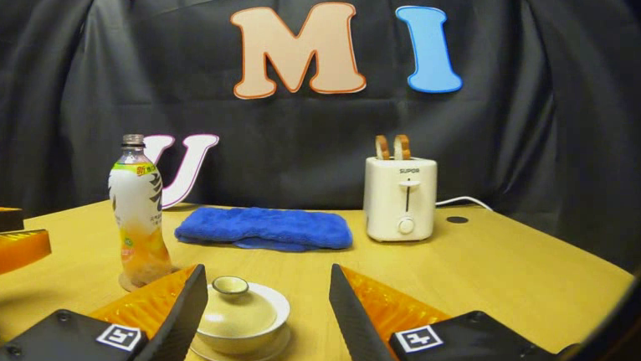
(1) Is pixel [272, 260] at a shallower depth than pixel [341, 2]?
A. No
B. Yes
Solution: B
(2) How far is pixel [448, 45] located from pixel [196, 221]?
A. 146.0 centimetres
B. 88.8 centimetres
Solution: B
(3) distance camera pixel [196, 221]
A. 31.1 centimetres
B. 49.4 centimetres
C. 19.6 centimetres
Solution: B
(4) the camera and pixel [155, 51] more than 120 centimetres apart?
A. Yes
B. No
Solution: B
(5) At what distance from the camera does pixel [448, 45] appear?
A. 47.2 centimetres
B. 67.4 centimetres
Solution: B
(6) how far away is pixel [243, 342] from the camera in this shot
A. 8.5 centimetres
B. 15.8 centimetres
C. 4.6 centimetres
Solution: B
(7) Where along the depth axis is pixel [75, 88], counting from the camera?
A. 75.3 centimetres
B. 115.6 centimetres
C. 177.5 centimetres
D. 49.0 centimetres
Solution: A
